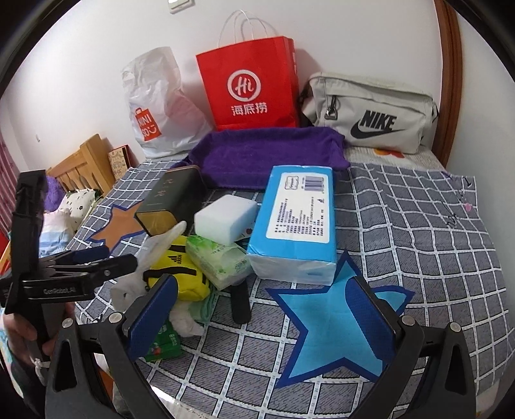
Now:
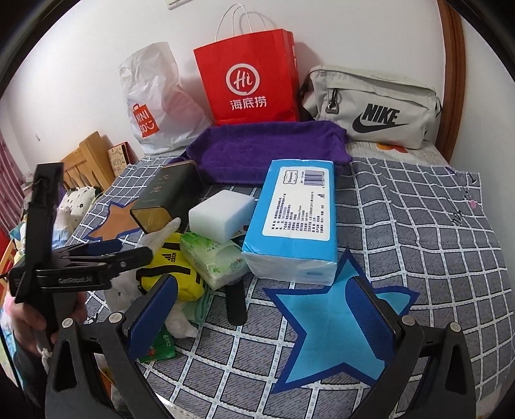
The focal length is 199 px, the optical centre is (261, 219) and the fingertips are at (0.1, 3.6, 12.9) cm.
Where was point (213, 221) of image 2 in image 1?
[218, 224]
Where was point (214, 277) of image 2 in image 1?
[220, 278]
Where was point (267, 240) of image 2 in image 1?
[271, 243]
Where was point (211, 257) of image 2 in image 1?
[216, 259]
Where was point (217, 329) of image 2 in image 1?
[222, 328]
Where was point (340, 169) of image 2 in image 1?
[339, 174]
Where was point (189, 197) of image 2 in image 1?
[192, 201]
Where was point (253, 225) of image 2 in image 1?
[257, 229]
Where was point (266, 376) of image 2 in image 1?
[270, 372]
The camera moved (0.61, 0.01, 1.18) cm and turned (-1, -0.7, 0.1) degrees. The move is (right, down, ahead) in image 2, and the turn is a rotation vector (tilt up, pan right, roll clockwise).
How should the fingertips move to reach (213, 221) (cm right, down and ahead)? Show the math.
Match in image 1: (218, 224)
Lens distortion: small
With the camera's turn undone = (218, 224) rotated by (1, 0.7, -0.1) degrees = (221, 221)
Parallax in x = 221 - 213 = 8 px, too small to triangulate
Depth by eye ~ 21.2 cm
Right of the camera ~ -5.3 cm
Down from the camera ~ 0.2 cm
From the fingertips = (right, down, depth) - fingertips = (-5.3, 0.2, 21.2) - (0.1, 3.6, 12.9) = (-5.4, -3.4, 8.3) cm
Would closing now pinch that exact spot? no
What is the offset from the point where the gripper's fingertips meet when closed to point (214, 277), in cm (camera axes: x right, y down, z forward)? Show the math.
Match in image 1: (220, 278)
Lens distortion: small
With the camera's turn undone = (220, 278) rotated by (1, 0.7, -0.1) degrees = (223, 274)
Parallax in x = 223 - 214 = 9 px, too small to triangulate
Depth by eye ~ 18.6 cm
Right of the camera ~ -4.6 cm
Down from the camera ~ 5.7 cm
From the fingertips = (right, down, depth) - fingertips = (-4.6, 5.7, 18.6) - (0.1, 3.6, 12.9) = (-4.7, 2.1, 5.7) cm
Would closing now pinch that exact spot? no
